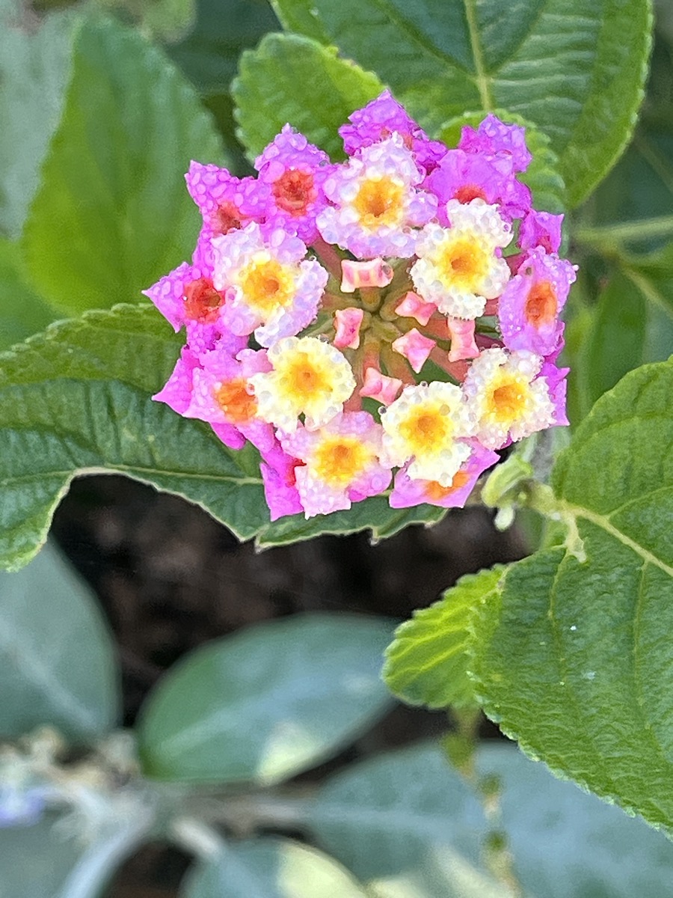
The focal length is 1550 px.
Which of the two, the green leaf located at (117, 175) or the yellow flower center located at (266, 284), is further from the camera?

the green leaf

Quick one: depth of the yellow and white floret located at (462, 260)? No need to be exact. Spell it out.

one hundred twenty-three millimetres

